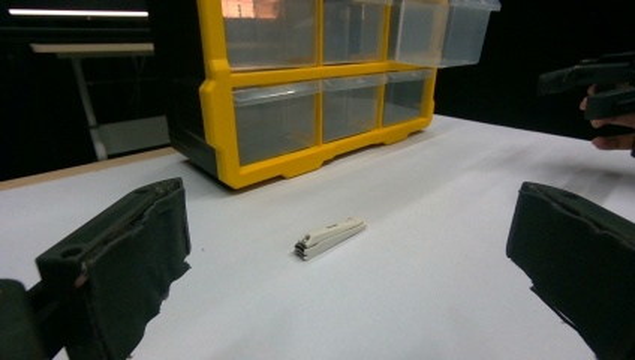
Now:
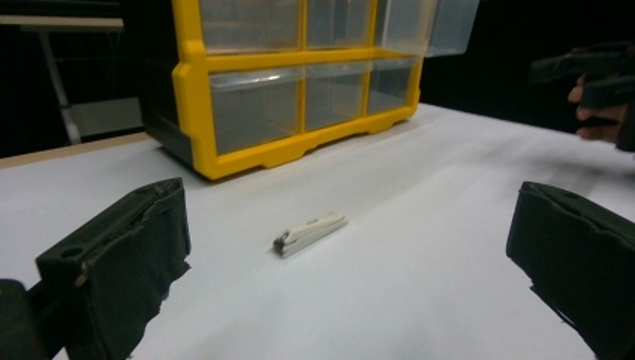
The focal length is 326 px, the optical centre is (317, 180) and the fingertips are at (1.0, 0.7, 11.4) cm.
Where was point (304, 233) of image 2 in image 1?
[324, 237]
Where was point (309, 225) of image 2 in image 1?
[328, 230]
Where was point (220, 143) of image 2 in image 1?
[243, 154]
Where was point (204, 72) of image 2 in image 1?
[228, 88]
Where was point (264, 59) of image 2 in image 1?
[283, 74]
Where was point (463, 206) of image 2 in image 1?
[480, 211]
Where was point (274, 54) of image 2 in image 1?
[293, 70]
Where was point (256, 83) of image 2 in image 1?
[276, 97]
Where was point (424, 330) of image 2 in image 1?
[436, 334]
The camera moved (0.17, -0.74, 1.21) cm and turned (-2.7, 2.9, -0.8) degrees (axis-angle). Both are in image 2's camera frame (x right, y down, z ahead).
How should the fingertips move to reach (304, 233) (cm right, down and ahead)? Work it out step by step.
In image 1: (324, 237)
Lens distortion: small
Corrected for the turn = (324, 237) rotated by (2.7, -2.9, 0.8) degrees = (307, 221)
Shift in y = 221 − 233 = -12 px
Pixels from centre = 221 − 180 = 41 px
Depth = (focal length × move down − pixels from centre × move ahead) ÷ shift = (326 × (-0.74) − 41 × 1.21) ÷ (-12) = (-241.24 − 49.61) ÷ (-12) = -290.85 ÷ (-12) = 24.2 cm
Right of the camera = (x − centre x) × depth ÷ focal length = (304 − 317) × 24.2 ÷ 326 = -1.0 cm
Down from the camera = (y − centre y) × depth ÷ focal length = (233 − 180) × 24.2 ÷ 326 = 3.9 cm
Offset = (right, down, depth) − fingertips = (-1.0, 3.9, 24.2) − (1.0, 0.7, 11.4) = (-2.0, 3.2, 12.8) cm
Between the fingers? no
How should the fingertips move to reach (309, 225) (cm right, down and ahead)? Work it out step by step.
In image 1: (328, 230)
Lens distortion: small
Corrected for the turn = (328, 230) rotated by (2.7, -2.9, 0.8) degrees = (311, 214)
Shift in y = 214 − 225 = -11 px
Pixels from centre = 214 − 180 = 34 px
Depth = (focal length × move down − pixels from centre × move ahead) ÷ shift = (326 × (-0.74) − 34 × 1.21) ÷ (-11) = (-241.24 − 41.14) ÷ (-11) = -282.38 ÷ (-11) = 25.7 cm
Right of the camera = (x − centre x) × depth ÷ focal length = (309 − 317) × 25.7 ÷ 326 = -0.6 cm
Down from the camera = (y − centre y) × depth ÷ focal length = (225 − 180) × 25.7 ÷ 326 = 3.5 cm
Offset = (right, down, depth) − fingertips = (-0.6, 3.5, 25.7) − (1.0, 0.7, 11.4) = (-1.6, 2.8, 14.3) cm
Between the fingers? no
